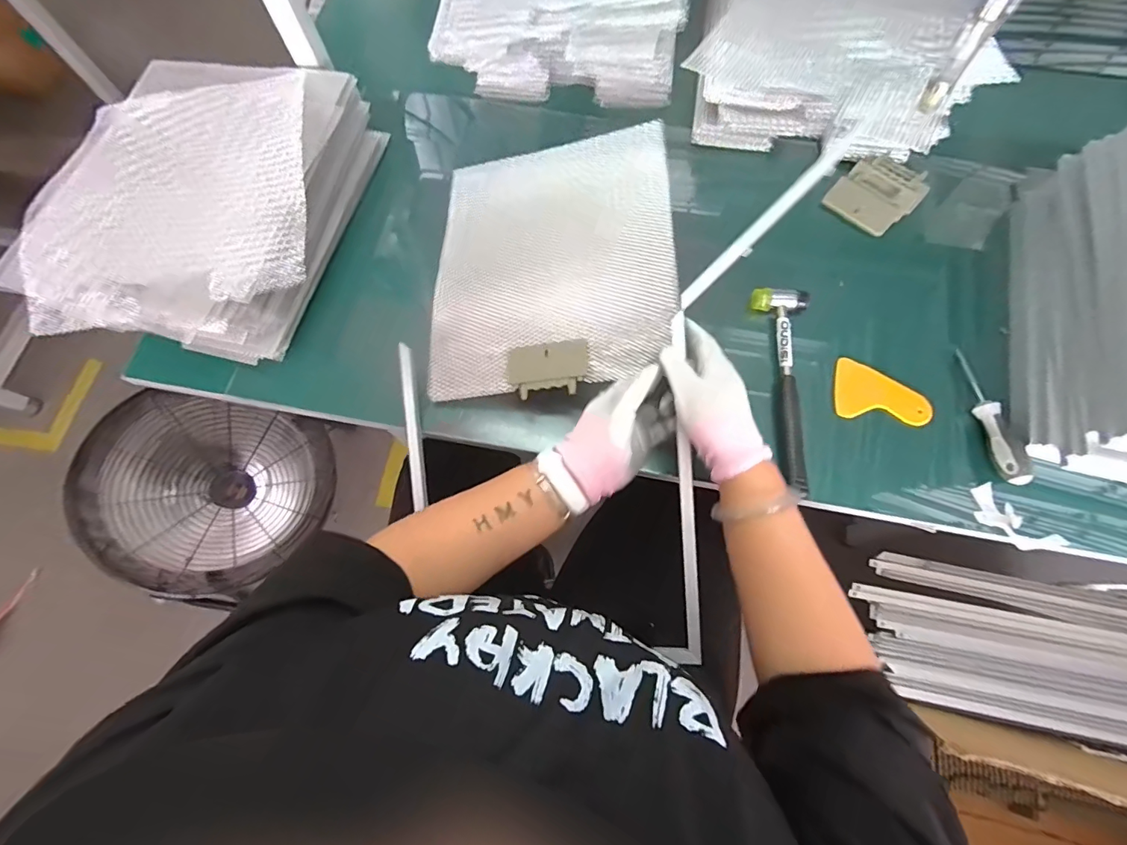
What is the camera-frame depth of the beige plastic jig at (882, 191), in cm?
61.0
